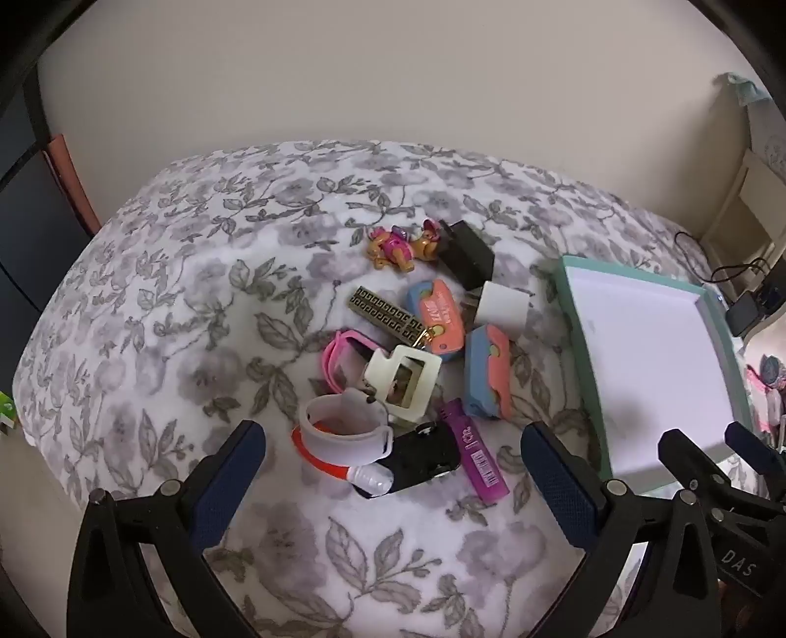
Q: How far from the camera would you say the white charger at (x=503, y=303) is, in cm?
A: 23.4 cm
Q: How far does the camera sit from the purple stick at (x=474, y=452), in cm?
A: 18.7 cm
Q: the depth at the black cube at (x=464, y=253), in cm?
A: 24.0 cm
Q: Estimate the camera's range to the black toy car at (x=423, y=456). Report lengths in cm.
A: 17.0 cm
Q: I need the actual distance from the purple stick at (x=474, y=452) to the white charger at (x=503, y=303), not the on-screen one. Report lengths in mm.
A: 120 mm
